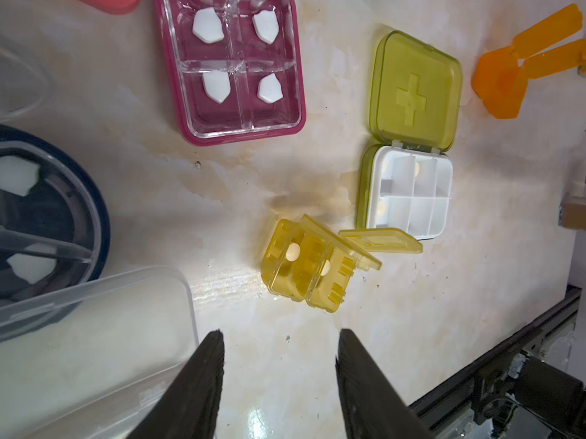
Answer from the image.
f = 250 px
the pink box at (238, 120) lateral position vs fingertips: 2 centimeters left
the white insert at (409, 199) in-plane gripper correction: 10 centimeters right / 1 centimeter up
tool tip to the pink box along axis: 7 centimeters
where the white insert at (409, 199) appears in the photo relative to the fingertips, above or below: above
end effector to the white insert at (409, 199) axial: 11 centimeters
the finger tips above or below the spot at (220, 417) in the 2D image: above
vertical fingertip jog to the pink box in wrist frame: 7 centimeters up
